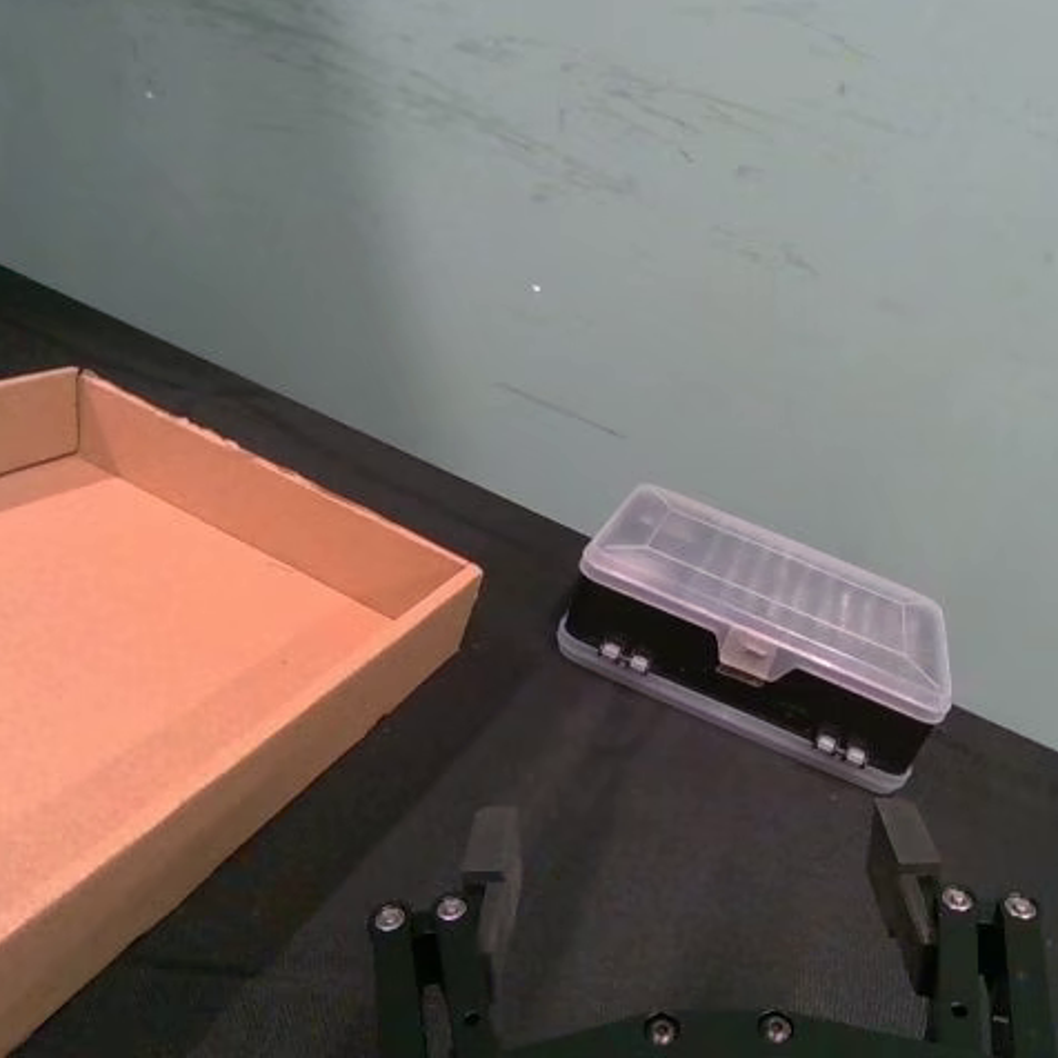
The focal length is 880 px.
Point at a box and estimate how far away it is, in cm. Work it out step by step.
Pixel: (812, 656)
Opposite edges: (583, 559), (945, 713)
Apparent size = √((945 − 583)² + (713 − 559)²) = 393 px
Physical size ≈ 15.2 cm
Depth = focal length × physical size ÷ apparent size = 880 × 15.2 ÷ 393 = 34.0 cm
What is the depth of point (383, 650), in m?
0.274
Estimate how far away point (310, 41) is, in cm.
68.5
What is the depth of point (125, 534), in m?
0.344
